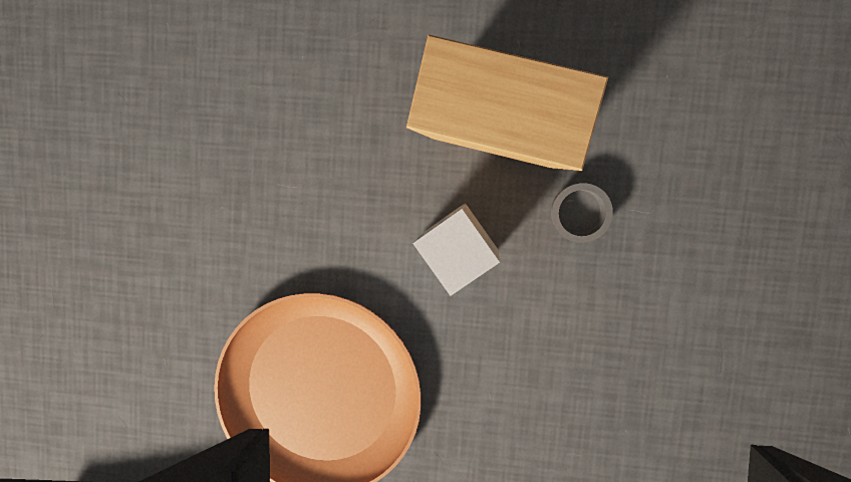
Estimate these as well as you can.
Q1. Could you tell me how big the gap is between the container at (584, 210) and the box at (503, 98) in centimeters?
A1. About 1.6 centimetres.

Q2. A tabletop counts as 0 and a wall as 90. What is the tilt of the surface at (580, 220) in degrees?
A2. About 0 degrees.

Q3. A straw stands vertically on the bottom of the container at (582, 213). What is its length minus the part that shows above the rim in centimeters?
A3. About 1.7 centimetres.

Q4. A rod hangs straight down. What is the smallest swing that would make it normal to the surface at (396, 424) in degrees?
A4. About 24 degrees.

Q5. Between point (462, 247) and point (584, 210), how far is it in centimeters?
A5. About 10.0 centimetres.

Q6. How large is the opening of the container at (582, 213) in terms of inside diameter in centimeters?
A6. About 3.1 centimetres.

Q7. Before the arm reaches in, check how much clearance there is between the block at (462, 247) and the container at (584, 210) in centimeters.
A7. About 4.2 centimetres.

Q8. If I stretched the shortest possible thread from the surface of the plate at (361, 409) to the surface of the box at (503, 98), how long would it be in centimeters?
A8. About 12.7 centimetres.

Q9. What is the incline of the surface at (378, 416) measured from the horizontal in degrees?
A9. About 0 degrees.

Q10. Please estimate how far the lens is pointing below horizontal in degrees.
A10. About 81 degrees.

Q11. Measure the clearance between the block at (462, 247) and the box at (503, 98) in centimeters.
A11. About 3.8 centimetres.

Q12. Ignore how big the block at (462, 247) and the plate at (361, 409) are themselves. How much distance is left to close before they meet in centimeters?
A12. About 5.5 centimetres.

